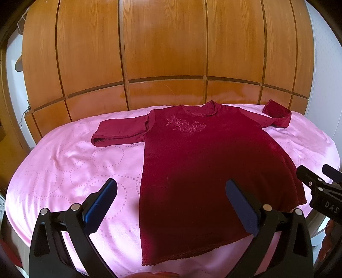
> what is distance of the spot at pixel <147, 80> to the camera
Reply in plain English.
From the lens, the spot at pixel <147, 80> is about 0.570 m away.
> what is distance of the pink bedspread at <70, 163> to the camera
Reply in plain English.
From the lens, the pink bedspread at <70, 163> is about 0.322 m away.
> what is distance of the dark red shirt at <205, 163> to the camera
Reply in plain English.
From the lens, the dark red shirt at <205, 163> is about 0.290 m away.
